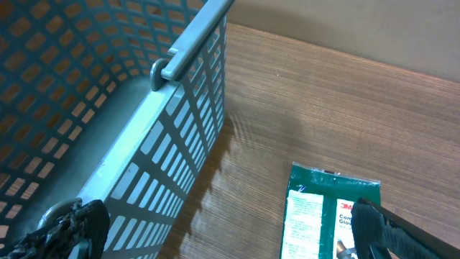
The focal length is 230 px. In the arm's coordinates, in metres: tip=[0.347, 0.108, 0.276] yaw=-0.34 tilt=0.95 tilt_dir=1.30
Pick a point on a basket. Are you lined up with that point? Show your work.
Basket: pixel (112, 119)
Spot straight below the gripper: (248, 243)
Gap right in the picture ≈ -0.251 m
Gap up in the picture ≈ 0.210 m
Picture right, in the arm's axes = (cos(yaw), sin(yaw)) = (cos(-0.34), sin(-0.34)) = (0.943, -0.333)
Picture up, in the arm's axes = (-sin(yaw), cos(yaw)) = (0.333, 0.943)
Move = gap right * picture right + gap up * picture up = -0.251 * (0.943, -0.333) + 0.210 * (0.333, 0.943) = (-0.167, 0.282) m
Goal = tip + move = (0.347, 0.108) + (-0.167, 0.282) = (0.180, 0.390) m
Length of the move = sqrt((-0.167)^2 + 0.282^2) = 0.328 m
Lined up (within 0.02 m)? 0.328 >= 0.02, so no
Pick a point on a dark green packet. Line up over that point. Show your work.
Dark green packet: pixel (323, 193)
Spot straight below the gripper: (248, 243)
Gap right in the picture ≈ 0.121 m
Gap up in the picture ≈ 0.071 m
Picture right, in the arm's axes = (cos(yaw), sin(yaw)) = (cos(-0.34), sin(-0.34)) = (0.943, -0.333)
Picture up, in the arm's axes = (-sin(yaw), cos(yaw)) = (0.333, 0.943)
Move = gap right * picture right + gap up * picture up = 0.121 * (0.943, -0.333) + 0.071 * (0.333, 0.943) = (0.138, 0.027) m
Goal = tip + move = (0.347, 0.108) + (0.138, 0.027) = (0.485, 0.135) m
Length of the move = sqrt(0.138^2 + 0.027^2) = 0.141 m
Lined up before moving (within 0.02 m)? 0.141 >= 0.02, so no
